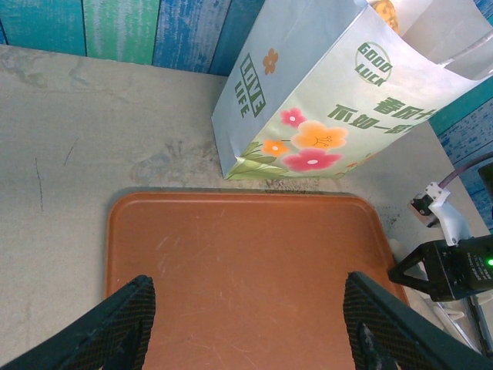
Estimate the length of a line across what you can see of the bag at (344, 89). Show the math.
Real size ≈ 26.1 cm
Edge pixels: (223, 89), (469, 89)
Size in the image = 469 − 223 = 246 px
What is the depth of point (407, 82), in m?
0.225
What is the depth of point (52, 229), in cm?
30.5
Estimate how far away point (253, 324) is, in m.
0.331
